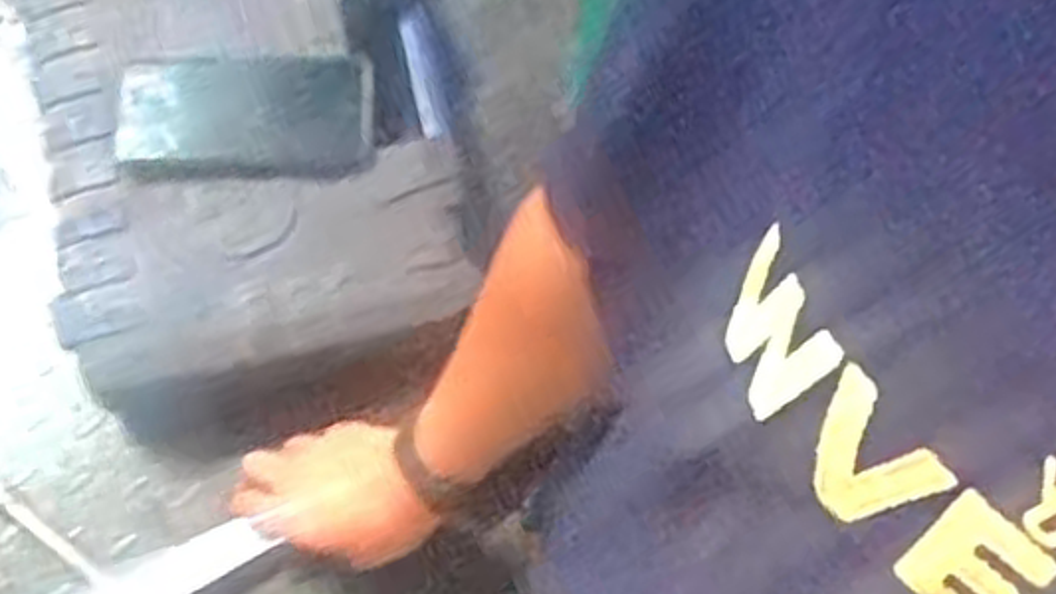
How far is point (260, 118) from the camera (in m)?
0.816
